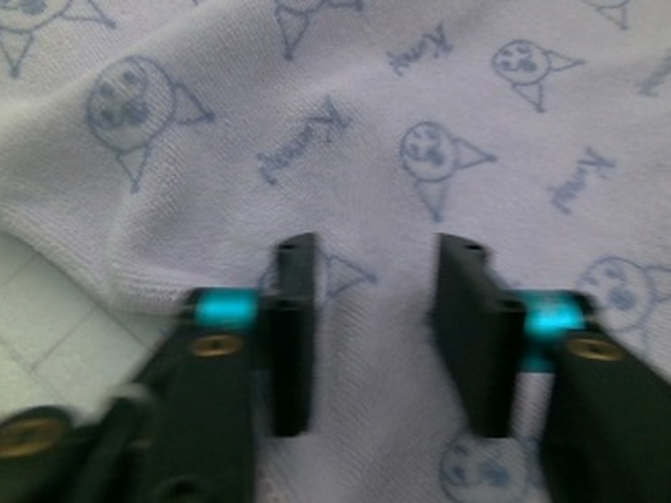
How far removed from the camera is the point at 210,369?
64 millimetres

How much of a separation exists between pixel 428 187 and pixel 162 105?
0.066 m

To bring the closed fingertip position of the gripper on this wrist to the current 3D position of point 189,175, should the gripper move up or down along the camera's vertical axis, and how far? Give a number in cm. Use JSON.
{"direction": "up", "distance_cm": 2.5}

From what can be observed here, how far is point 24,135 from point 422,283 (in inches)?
3.63

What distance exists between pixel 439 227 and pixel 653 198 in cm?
5.9

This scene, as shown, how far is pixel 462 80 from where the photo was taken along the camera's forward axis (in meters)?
0.141

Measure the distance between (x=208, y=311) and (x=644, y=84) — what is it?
155 mm

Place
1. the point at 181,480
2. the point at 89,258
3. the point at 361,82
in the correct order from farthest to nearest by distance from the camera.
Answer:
1. the point at 361,82
2. the point at 89,258
3. the point at 181,480

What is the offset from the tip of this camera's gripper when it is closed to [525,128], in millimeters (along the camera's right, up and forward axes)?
(46, 43, 19)

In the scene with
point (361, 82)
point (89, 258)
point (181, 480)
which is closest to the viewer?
point (181, 480)

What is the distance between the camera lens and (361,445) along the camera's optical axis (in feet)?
0.280

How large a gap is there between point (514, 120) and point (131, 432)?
12.6cm

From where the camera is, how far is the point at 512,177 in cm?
12.0

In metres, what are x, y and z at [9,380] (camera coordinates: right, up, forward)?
(-0.075, -0.030, 0.104)

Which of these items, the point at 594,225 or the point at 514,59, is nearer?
the point at 594,225

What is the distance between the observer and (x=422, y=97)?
133 mm

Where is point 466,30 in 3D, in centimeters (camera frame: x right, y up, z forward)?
(4.5, 7.5, 15.4)

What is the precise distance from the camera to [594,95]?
144 mm

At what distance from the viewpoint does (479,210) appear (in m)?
0.111

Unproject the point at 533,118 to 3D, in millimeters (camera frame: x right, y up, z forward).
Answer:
(59, 40, 136)

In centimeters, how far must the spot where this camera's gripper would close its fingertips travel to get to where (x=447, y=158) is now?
3.9

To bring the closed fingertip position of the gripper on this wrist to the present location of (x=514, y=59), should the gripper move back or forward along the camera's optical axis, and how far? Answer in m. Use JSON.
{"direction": "forward", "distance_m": 0.036}

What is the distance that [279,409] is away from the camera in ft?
0.254

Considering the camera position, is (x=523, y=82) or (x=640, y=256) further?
(x=523, y=82)

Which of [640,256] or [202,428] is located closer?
[202,428]

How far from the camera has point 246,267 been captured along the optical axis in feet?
0.322

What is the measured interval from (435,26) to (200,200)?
0.337ft
